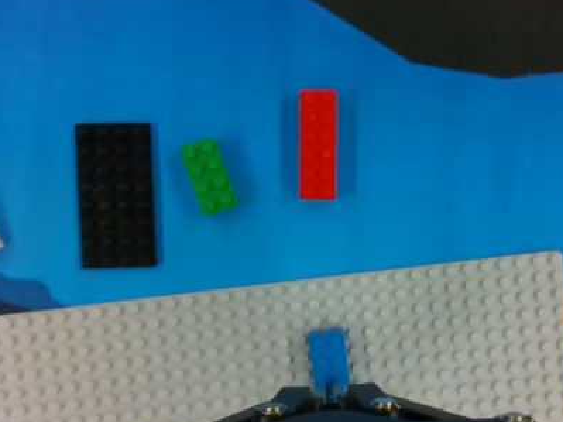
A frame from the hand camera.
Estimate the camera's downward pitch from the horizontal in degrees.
87
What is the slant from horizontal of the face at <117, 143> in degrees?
1
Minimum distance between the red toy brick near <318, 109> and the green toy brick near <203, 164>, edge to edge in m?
0.03
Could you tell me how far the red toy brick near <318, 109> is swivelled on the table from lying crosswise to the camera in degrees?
90
